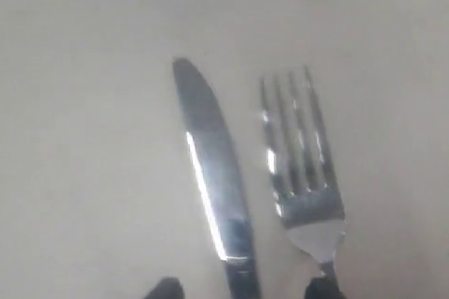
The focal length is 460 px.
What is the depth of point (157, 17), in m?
0.20
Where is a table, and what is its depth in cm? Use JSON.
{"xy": [61, 136], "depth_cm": 20.5}
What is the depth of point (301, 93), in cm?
19.4
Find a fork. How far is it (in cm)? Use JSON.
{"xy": [301, 163], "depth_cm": 19.3}
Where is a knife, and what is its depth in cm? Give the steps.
Pixel: (215, 183)
Edge pixels: (218, 255), (254, 246)
Span in pixels = √((254 − 218)² + (255 − 246)²) = 37 px
Actual span ≈ 1.6 cm
Distance from the camera = focal length × actual span ÷ span in pixels = 460 × 1.6 ÷ 37 = 19.9 cm
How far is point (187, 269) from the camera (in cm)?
19.7
